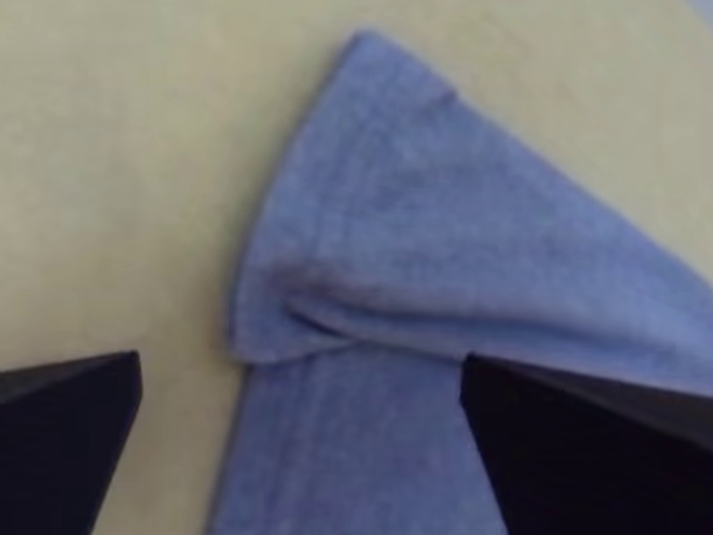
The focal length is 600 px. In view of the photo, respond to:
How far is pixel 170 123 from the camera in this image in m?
0.152

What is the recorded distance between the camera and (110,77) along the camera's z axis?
14.5cm

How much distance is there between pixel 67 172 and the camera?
13.7cm

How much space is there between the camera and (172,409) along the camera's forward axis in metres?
0.142

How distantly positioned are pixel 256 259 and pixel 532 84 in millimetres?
143

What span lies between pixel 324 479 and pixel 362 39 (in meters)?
0.128

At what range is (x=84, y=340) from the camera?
0.439 ft

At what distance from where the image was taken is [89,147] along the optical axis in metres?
0.140

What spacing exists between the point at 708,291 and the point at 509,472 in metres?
0.215

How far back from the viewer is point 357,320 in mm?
161

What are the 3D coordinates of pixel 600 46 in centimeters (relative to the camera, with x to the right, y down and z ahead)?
(11.9, -10.3, 25.9)

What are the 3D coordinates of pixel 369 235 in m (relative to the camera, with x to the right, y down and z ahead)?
(0.004, -0.009, 0.161)

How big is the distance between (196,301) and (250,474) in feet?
0.154

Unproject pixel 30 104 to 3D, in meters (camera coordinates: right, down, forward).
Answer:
(-0.083, -0.041, 0.133)

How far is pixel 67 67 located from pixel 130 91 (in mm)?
19

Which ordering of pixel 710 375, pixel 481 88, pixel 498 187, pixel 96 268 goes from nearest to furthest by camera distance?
pixel 96 268 < pixel 498 187 < pixel 481 88 < pixel 710 375

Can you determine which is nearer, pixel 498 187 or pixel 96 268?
pixel 96 268

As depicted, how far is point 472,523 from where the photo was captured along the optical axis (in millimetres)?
180

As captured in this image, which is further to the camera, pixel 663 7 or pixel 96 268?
pixel 663 7

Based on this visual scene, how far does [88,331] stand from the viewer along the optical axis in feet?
0.442

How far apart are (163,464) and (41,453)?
0.231ft

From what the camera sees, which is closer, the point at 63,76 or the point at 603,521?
the point at 603,521

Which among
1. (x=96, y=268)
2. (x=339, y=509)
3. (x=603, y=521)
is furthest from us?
(x=339, y=509)
